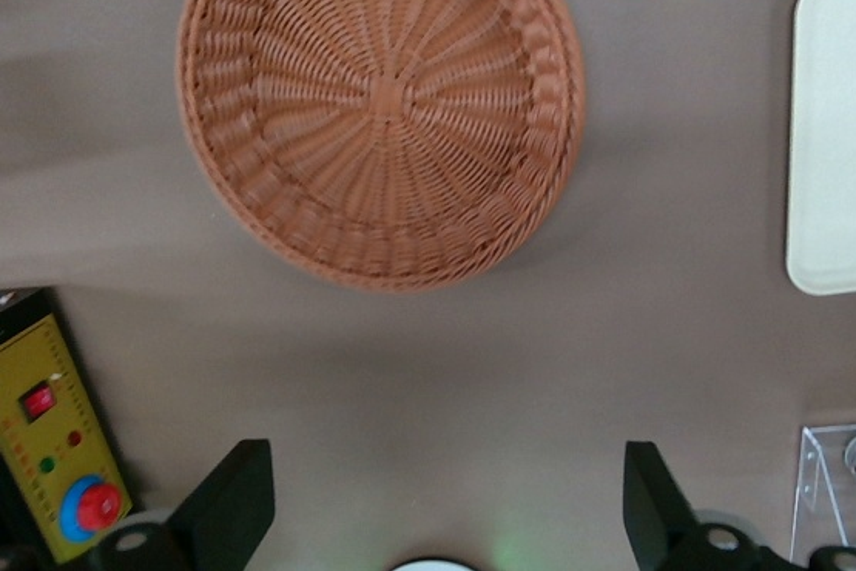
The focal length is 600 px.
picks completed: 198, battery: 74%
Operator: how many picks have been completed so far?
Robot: 198 picks have been completed so far.
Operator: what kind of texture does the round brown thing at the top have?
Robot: it has a woven wicker texture with strands fanning out from the center.
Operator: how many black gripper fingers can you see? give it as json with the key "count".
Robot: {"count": 2}
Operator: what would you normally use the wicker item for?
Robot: it's normally used for holding or serving things like bread or fruit.
Operator: Can you tell me the distance from the gripper's fingers to the basket near [378, 82] (m)? Number only.
Robot: 0.363
